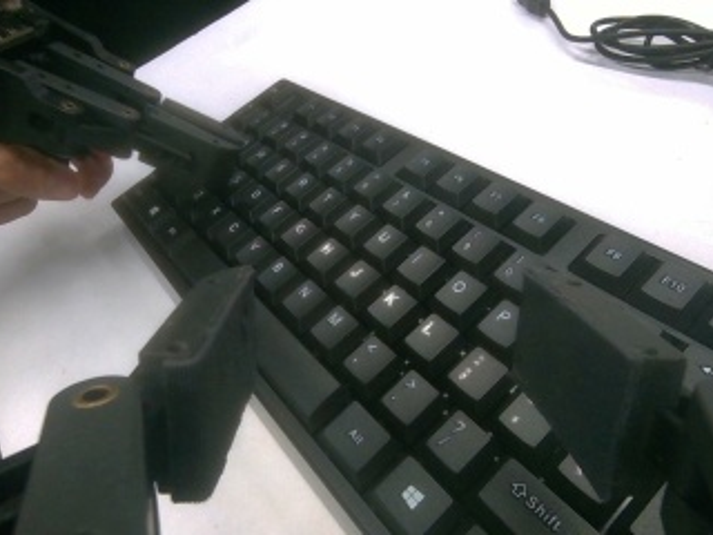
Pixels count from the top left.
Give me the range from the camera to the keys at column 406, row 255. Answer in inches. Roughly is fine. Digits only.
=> 7
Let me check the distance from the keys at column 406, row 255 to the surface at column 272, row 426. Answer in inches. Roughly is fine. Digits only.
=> 3
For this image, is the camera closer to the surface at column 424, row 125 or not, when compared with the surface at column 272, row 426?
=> No.
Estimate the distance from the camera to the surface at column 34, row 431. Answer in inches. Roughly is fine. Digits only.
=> 8
